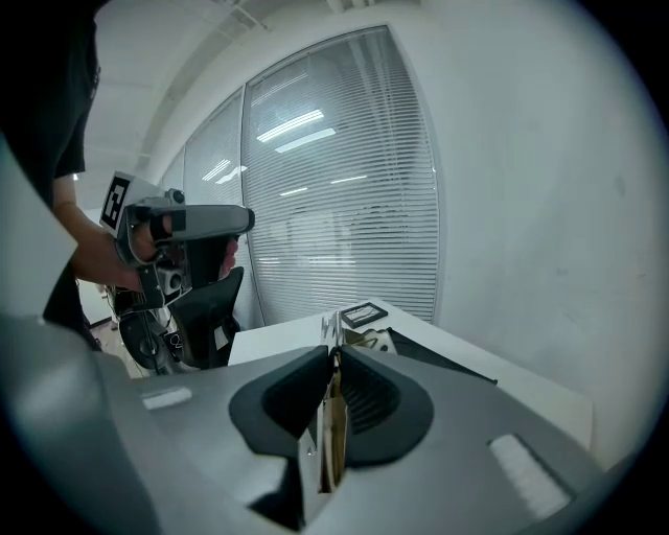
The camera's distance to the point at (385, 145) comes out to fifty-eight centimetres.
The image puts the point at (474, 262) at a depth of fifty-one centimetres.
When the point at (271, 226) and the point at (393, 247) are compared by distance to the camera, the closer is the point at (393, 247).
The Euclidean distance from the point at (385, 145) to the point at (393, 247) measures forty-five centimetres.
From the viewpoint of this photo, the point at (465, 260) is fifty-three centimetres away.
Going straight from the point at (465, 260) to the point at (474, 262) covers four centimetres.
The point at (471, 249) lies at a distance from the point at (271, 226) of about one hundred one centimetres.
